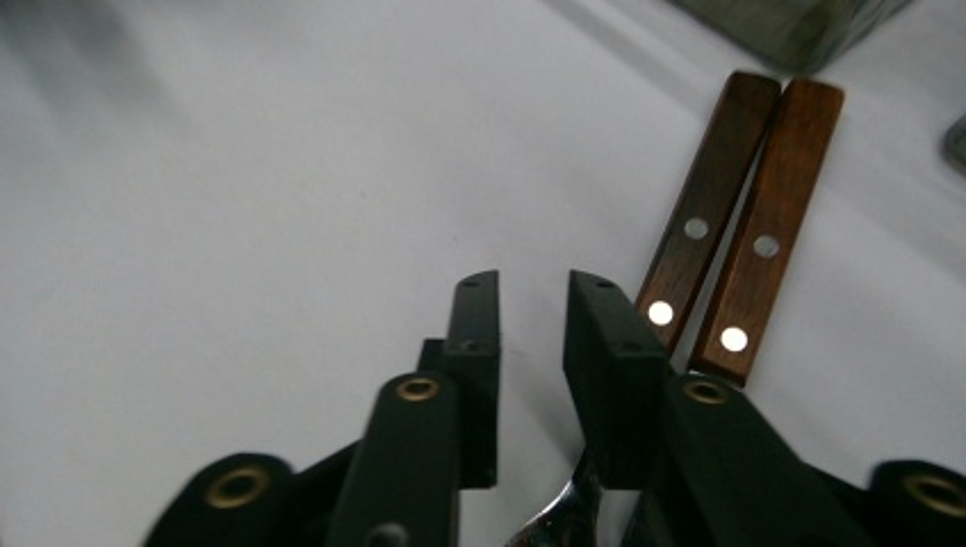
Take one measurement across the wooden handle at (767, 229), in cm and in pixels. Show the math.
Physical span ≈ 1.4 cm
Edges: (741, 220), (794, 239)
Apparent span = √((794 − 741)² + (239 − 220)²) = 56 px
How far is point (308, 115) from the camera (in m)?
0.178
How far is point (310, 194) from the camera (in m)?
0.163
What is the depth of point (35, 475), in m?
0.134
